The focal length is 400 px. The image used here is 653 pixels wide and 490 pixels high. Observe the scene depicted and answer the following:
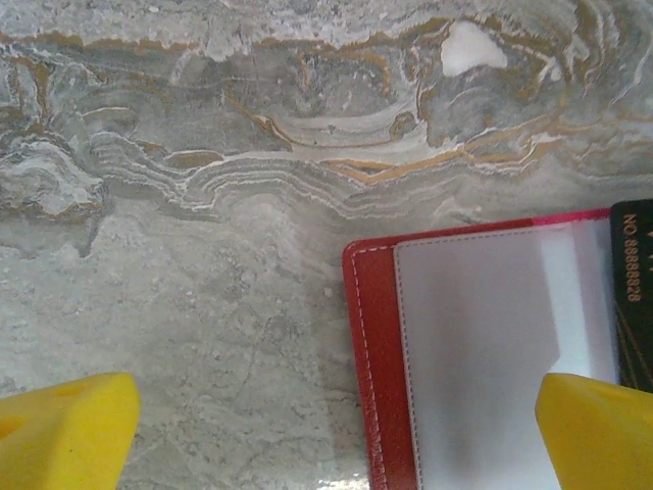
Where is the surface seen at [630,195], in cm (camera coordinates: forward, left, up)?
(12.7, -9.6, 1.6)

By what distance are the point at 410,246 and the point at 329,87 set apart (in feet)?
0.183

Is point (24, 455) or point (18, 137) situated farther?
point (18, 137)

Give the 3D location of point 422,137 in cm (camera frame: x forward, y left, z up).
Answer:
(12.5, -2.9, 3.4)

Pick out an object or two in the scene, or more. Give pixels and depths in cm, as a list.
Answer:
- black credit card (635, 296): 11.4 cm
- card holder (372, 337): 11.6 cm

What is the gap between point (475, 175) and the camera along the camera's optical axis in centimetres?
12.5

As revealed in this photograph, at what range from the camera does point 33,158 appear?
0.119m

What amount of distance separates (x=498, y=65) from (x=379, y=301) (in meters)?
0.085

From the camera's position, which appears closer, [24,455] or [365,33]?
[24,455]

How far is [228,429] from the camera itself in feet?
0.382

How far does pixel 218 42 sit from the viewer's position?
12.4 cm

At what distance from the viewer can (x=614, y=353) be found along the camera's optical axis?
11.9 centimetres

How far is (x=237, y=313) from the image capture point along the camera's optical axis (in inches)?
4.67

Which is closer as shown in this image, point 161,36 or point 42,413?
point 42,413

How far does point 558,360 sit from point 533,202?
0.159ft

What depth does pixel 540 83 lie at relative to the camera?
129 mm

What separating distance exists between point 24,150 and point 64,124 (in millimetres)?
14

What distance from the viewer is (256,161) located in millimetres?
122
